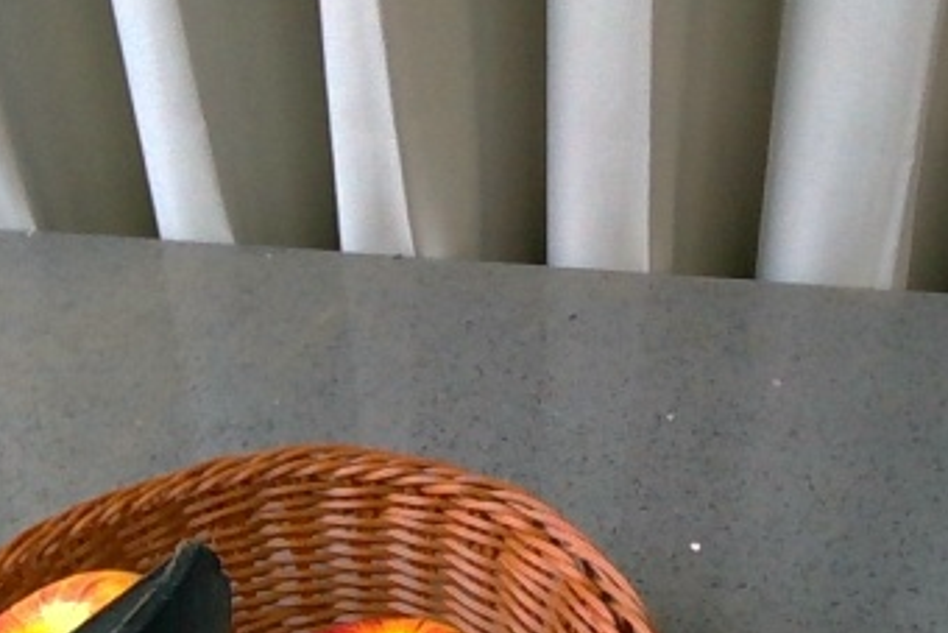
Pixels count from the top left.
- the wicker basket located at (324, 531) left-right relation to gripper: left
- the red apple located at (46, 614) left-right relation to gripper: left
- fingers to the red apple located at (46, 614) forward along the approach axis (cm): 16.7
